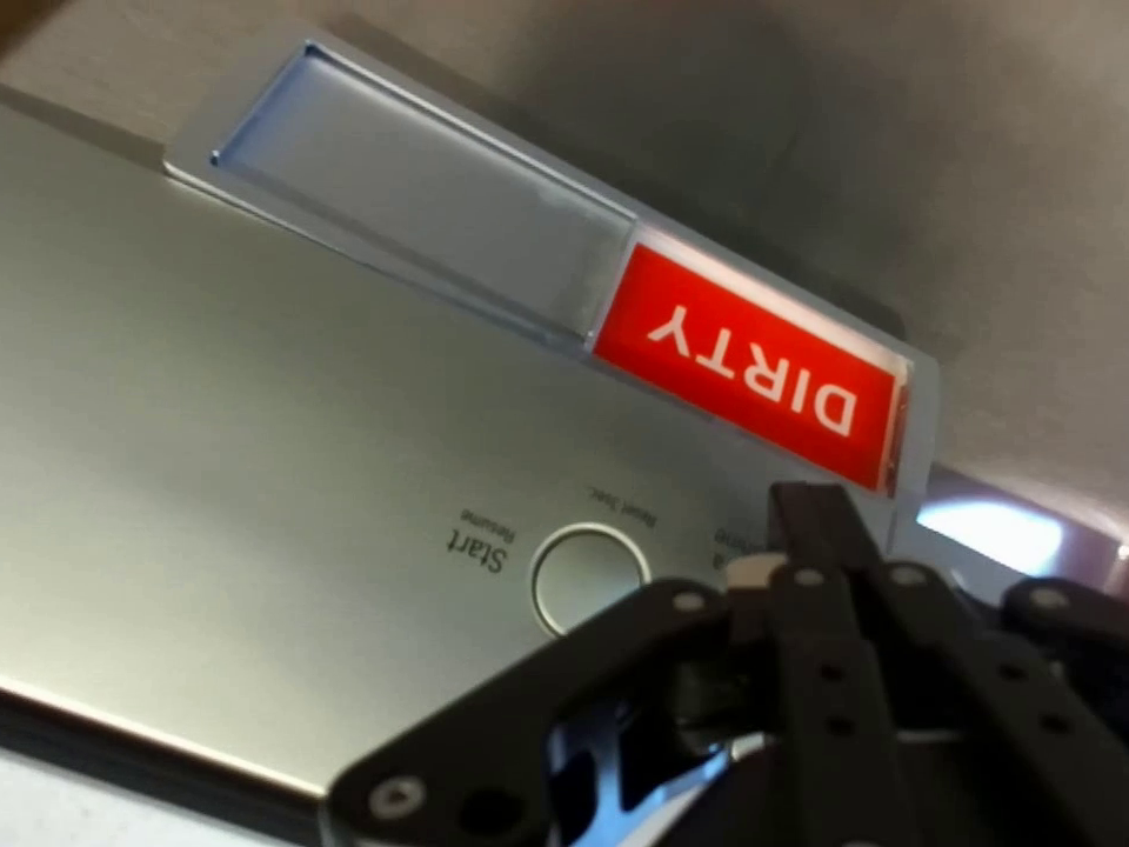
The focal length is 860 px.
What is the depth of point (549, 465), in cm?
16.7
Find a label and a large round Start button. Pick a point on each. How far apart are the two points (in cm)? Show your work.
Label: at (686, 337), depth ≈ 20.1 cm
Large round Start button: at (587, 568), depth ≈ 16.3 cm
Gap in the image plane ≈ 5.2 cm
Depth gap = 20.1 − 16.3 = 3.8 cm
Distance = √(gap in the image plane² + depth gap²) = √(5.2² + 3.8²) = 6.4 cm
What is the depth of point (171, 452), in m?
0.148
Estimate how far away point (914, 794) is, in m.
0.087
